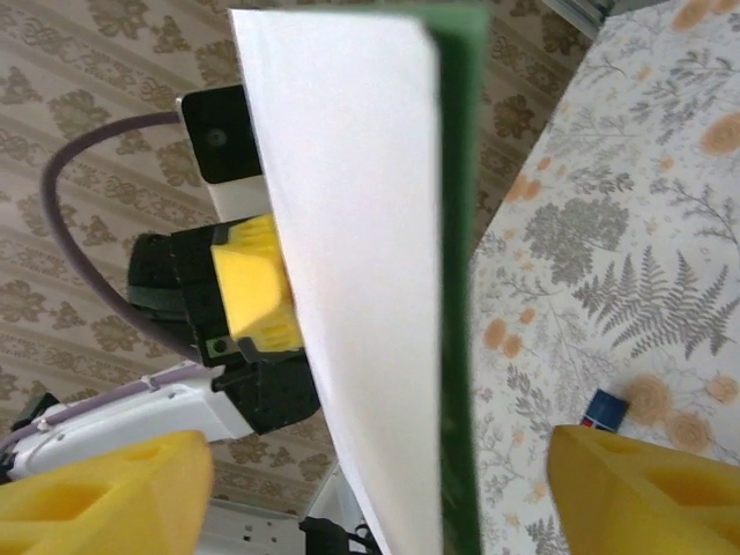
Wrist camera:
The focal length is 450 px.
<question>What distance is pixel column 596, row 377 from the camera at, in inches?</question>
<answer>16.1 in.</answer>
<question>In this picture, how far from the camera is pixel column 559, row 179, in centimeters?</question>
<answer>56.5 cm.</answer>
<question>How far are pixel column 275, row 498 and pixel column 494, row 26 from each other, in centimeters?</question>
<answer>88.8 cm.</answer>
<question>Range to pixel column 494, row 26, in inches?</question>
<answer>25.6 in.</answer>
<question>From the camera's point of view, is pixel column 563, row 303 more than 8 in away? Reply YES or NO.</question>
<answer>YES.</answer>
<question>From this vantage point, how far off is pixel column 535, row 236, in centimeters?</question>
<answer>56.5 cm.</answer>
